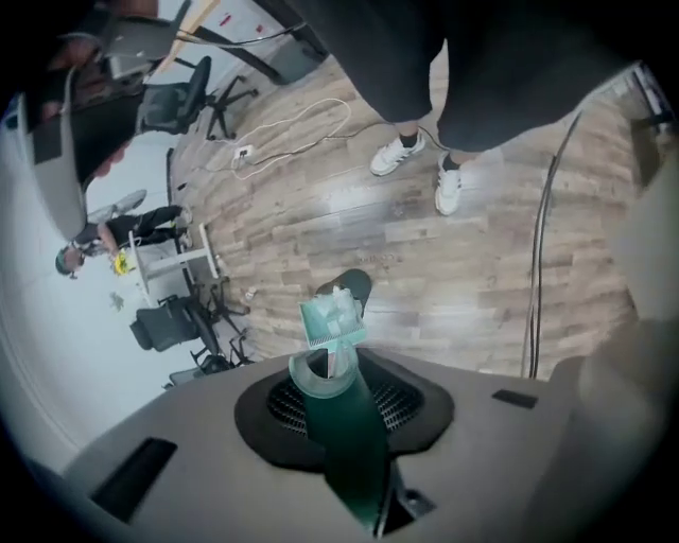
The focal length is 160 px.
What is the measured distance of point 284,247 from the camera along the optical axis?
3.403ft

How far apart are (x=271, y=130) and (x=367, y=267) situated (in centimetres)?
112.1

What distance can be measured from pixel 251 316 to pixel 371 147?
1.701 meters

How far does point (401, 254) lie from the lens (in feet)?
2.530

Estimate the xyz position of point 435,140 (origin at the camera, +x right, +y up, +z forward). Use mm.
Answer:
(422, 584, 529)

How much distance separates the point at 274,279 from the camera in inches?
45.94

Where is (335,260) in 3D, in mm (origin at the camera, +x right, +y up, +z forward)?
(-26, 66, 921)

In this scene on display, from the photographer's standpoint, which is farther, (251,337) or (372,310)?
(251,337)

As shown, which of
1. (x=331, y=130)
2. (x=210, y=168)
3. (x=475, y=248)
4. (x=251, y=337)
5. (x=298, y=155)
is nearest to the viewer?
(x=475, y=248)

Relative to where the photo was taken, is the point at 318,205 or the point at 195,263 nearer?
the point at 318,205

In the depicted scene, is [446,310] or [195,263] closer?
[446,310]

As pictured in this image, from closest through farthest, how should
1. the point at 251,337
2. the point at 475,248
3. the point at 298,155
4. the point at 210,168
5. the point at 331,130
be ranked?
the point at 475,248 < the point at 331,130 < the point at 298,155 < the point at 210,168 < the point at 251,337

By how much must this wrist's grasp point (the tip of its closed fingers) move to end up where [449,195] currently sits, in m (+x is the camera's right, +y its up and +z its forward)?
(0.435, 0.363, 0.432)

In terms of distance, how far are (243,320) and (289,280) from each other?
3.239 feet

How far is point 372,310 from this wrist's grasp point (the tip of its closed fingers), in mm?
857

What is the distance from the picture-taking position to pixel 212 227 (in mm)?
1338

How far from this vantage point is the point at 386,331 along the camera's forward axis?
36.81 inches

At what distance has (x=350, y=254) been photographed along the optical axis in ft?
2.869

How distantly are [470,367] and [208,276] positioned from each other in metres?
2.675

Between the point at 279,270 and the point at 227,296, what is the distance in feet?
3.220

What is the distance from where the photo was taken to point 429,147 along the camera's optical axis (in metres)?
0.571

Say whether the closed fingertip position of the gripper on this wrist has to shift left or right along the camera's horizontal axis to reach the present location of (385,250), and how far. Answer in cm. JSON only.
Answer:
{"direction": "right", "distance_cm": 22.4}

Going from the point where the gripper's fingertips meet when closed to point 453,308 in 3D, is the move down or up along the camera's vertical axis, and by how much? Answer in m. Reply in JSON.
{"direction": "down", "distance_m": 0.140}

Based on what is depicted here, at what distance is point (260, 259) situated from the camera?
1.163 meters

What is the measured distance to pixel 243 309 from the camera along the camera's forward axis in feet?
4.922

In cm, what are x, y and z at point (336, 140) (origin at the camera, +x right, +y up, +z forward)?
(-1.8, 70.1, 71.4)

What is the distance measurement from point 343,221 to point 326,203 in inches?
5.58
